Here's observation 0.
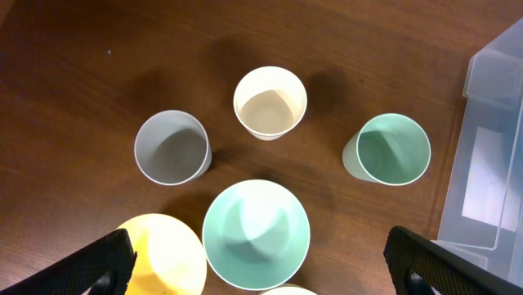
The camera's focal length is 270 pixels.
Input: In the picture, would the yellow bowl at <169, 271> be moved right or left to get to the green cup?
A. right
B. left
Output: A
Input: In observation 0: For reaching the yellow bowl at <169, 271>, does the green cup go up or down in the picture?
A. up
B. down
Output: B
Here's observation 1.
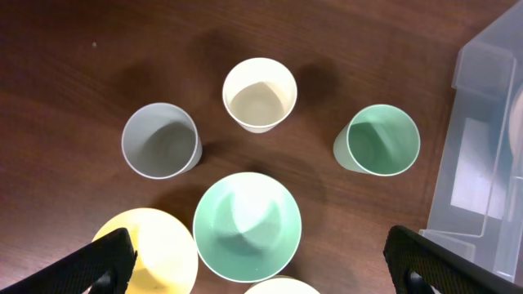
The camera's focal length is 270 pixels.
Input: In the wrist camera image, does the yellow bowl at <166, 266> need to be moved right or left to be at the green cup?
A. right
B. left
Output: A
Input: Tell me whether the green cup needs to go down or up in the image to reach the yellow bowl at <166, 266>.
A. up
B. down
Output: B
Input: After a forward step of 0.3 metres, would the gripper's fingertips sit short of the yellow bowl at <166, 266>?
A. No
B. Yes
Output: A
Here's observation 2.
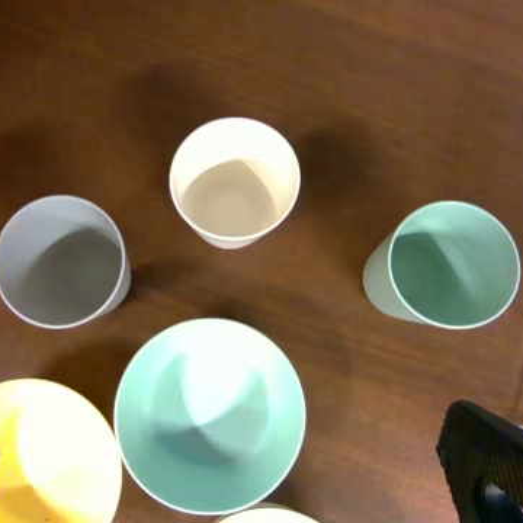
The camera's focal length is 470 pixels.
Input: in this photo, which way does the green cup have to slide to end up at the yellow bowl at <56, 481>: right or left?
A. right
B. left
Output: B
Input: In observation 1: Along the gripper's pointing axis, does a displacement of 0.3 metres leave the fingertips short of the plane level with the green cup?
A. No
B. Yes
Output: A
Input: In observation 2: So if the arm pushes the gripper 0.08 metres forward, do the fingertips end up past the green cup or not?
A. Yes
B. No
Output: B
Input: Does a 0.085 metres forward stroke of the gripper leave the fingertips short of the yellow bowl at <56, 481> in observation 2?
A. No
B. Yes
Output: B
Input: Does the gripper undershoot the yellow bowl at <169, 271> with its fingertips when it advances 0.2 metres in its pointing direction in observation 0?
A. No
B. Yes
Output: A
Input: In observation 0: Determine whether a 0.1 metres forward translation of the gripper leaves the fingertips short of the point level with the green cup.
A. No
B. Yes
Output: B
